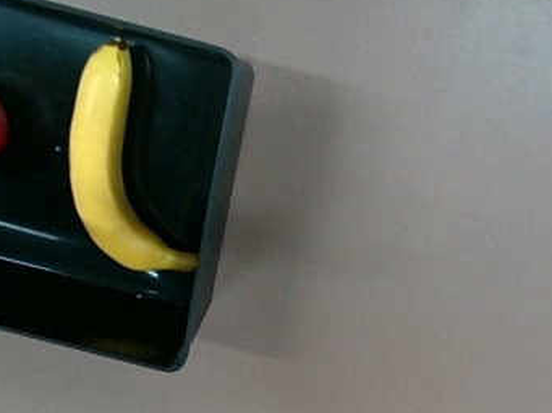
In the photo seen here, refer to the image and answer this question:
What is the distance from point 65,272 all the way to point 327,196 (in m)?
0.250

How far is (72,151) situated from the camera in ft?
1.709

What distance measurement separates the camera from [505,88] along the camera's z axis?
48.6 cm

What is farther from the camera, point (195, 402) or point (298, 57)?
point (195, 402)

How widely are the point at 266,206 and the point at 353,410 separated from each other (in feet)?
0.682

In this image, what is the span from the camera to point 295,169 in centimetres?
53.2

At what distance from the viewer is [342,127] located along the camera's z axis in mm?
517

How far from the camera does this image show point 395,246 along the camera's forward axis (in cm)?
52.9

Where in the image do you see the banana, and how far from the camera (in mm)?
(106,161), 521 mm

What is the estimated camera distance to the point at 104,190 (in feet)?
1.723

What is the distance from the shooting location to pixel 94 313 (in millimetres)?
540

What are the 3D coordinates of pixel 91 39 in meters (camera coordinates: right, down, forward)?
(-0.145, -0.131, 0.541)

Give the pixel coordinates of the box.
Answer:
[208,217]

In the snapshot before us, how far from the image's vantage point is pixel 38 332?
1.615ft

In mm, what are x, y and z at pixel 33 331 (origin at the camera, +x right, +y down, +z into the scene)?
(-183, 96, 494)

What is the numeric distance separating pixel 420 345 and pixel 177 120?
284 millimetres

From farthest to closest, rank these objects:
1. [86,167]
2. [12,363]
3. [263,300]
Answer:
[12,363]
[263,300]
[86,167]

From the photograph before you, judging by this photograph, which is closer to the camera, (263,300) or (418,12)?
(418,12)

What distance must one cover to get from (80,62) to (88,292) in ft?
0.634
